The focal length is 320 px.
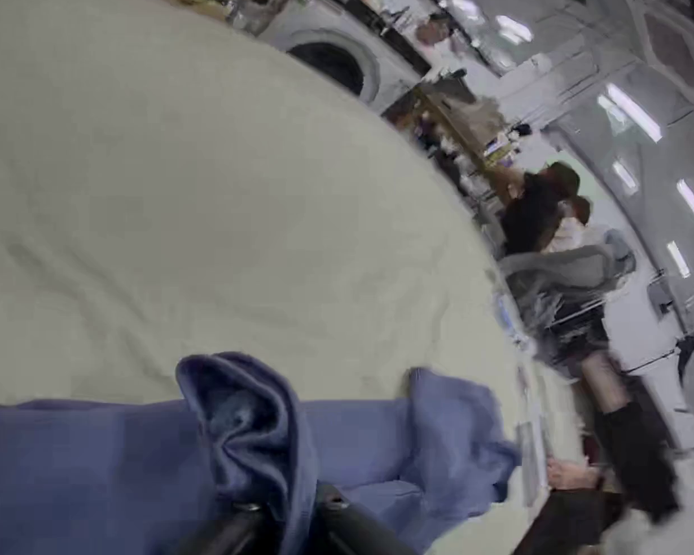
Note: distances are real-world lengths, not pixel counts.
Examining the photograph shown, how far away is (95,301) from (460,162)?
15.203ft

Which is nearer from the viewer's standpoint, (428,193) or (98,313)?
(98,313)

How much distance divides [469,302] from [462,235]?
0.311 meters

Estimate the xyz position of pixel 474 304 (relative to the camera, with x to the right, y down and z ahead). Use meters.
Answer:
(0.244, 0.044, 0.589)

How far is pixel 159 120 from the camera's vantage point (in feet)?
0.758

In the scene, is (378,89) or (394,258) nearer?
(394,258)

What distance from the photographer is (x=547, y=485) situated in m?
0.546

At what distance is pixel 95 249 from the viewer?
139 mm

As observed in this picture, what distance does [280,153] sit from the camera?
34.2cm

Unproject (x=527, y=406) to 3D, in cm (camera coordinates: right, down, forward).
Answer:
(41.2, 26.0, 61.0)

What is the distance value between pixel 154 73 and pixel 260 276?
0.272 metres

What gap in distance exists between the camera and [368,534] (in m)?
0.063

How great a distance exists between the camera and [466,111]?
1332 millimetres

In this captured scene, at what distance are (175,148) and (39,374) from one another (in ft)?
0.662

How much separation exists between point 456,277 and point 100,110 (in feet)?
1.869

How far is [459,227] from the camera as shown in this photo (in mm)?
851

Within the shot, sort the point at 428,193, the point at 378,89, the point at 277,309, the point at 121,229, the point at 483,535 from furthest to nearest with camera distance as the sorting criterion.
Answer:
the point at 378,89 > the point at 428,193 > the point at 483,535 > the point at 277,309 > the point at 121,229

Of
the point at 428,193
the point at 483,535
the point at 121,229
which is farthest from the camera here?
the point at 428,193

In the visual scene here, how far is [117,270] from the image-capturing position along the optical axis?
0.471ft

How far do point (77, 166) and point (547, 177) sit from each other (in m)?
1.725

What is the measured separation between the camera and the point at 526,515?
0.406m

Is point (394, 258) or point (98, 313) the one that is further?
point (394, 258)

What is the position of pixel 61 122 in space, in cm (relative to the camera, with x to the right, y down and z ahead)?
(-19.5, -12.9, 15.6)
